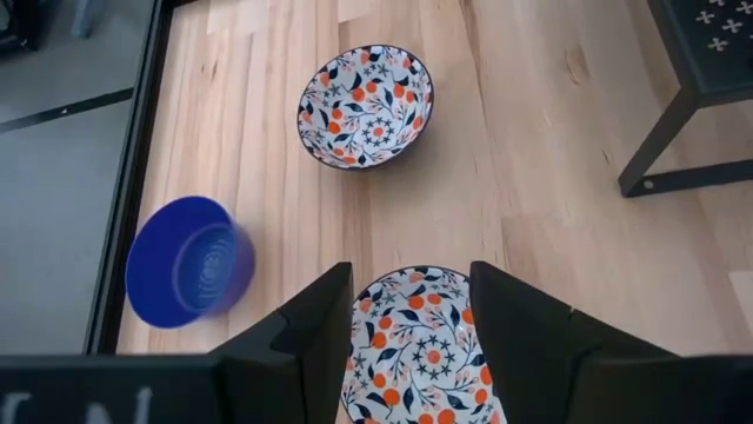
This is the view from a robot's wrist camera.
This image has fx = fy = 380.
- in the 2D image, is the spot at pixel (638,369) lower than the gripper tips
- Yes.
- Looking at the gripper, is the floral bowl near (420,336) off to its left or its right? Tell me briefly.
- Right.
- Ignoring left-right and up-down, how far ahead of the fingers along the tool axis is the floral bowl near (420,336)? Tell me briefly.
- 5.7 in or so.
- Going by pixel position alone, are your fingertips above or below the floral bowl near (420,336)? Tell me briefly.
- In the picture, the fingertips are above the floral bowl near (420,336).
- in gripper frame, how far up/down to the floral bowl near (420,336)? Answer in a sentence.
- Shift 5.1 in down.
